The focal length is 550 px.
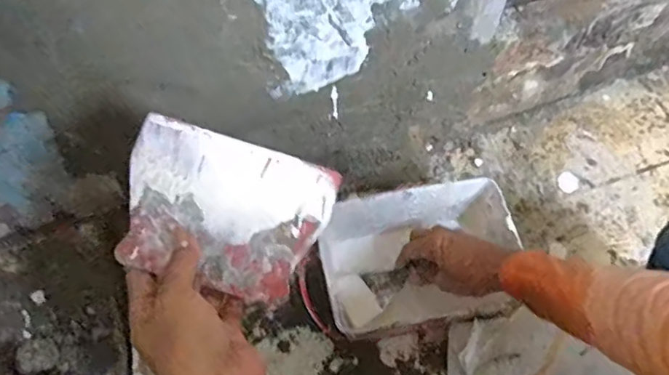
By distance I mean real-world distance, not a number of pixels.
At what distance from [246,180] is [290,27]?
0.658 ft

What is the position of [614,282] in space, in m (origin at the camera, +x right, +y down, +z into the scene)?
(0.241, 0.082, 0.472)

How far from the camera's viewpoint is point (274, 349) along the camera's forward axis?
29.91 inches

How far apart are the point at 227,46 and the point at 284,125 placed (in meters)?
0.187

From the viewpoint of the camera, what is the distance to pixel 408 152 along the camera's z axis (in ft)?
2.852

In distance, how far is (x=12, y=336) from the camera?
0.721 m

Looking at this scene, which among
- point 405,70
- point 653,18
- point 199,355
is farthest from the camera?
point 653,18

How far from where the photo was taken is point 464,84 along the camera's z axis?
77.9cm

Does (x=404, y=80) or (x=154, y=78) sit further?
(x=404, y=80)

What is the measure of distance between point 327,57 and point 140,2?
8.79 inches

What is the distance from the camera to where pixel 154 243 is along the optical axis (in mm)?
449

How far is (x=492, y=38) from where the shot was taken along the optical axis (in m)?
0.712

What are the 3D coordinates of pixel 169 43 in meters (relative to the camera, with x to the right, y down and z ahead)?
(-0.168, -0.147, 0.564)

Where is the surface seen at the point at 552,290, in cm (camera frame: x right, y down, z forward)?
(20.9, 9.9, 52.6)

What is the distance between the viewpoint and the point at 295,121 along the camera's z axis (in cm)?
77.2

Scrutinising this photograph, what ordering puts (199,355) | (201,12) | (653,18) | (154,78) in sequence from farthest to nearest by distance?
(653,18) → (154,78) → (201,12) → (199,355)

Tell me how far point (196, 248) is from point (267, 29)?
0.848 feet

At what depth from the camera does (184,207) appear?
46.2 cm

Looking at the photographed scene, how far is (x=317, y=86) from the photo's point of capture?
2.275 ft

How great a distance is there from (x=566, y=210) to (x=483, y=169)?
139 mm

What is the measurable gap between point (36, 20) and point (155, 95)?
0.501 feet

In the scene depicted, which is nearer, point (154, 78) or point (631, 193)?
point (154, 78)
